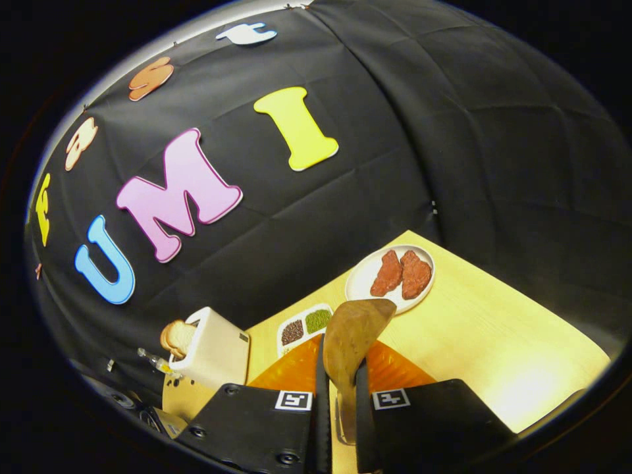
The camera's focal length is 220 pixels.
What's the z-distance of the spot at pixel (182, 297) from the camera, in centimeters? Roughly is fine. 59 cm
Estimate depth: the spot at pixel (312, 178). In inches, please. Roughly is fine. 24 in
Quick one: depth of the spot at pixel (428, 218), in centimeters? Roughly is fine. 79 cm
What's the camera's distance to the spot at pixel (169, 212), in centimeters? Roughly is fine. 52 cm
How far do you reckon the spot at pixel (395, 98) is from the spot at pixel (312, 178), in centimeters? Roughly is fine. 47 cm
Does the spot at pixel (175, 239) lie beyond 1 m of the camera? no
